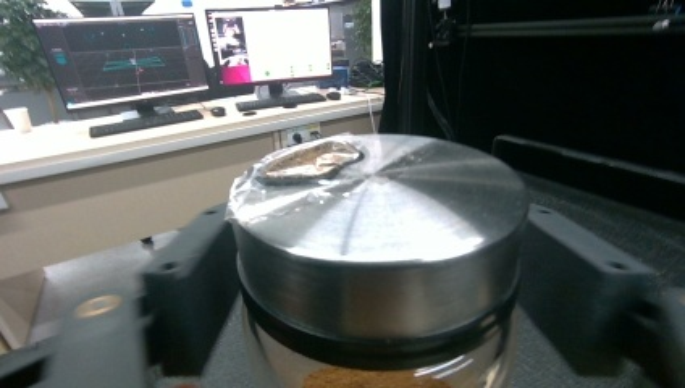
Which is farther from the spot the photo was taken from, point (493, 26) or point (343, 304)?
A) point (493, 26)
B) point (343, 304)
A)
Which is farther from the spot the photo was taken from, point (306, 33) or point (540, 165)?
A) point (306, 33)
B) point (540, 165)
A)
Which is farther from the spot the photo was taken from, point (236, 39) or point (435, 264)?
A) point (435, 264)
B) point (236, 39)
B)
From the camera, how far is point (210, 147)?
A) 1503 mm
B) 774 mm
A)
